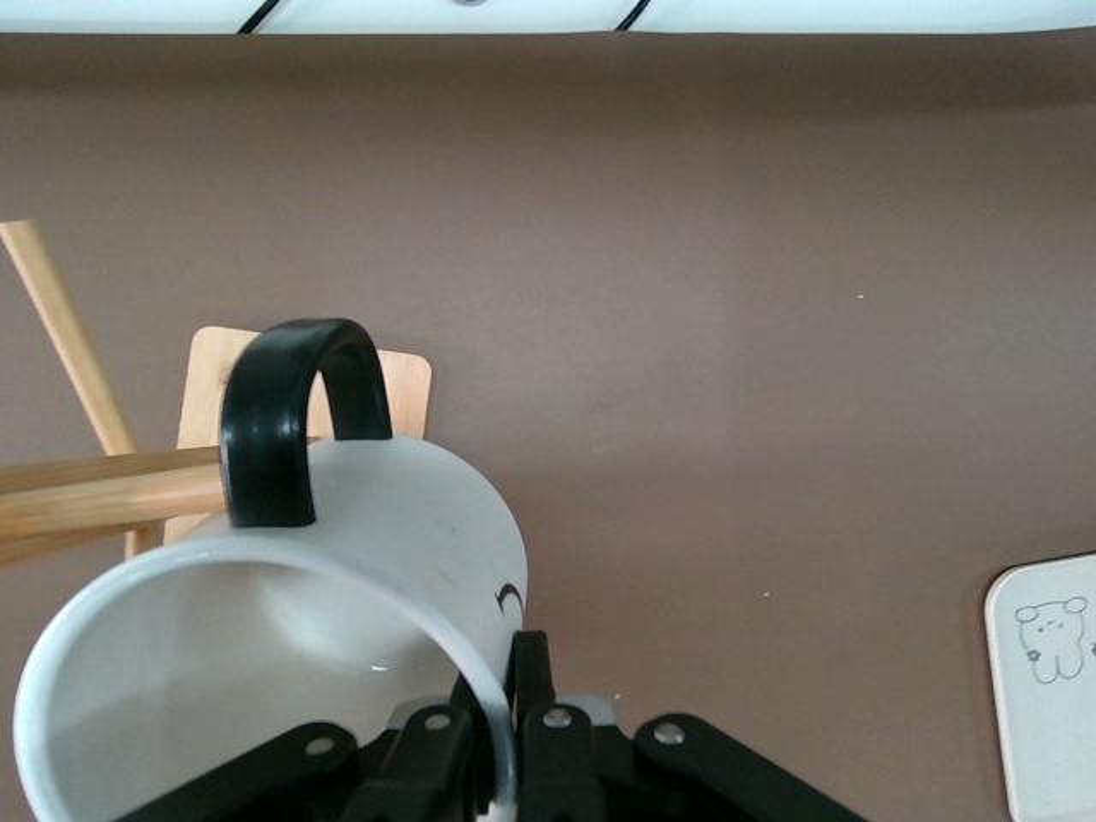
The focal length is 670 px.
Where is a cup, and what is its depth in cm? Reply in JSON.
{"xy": [360, 574], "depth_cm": 11.6}
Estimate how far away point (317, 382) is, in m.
0.198
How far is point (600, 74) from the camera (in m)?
0.475
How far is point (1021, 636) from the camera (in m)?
0.507
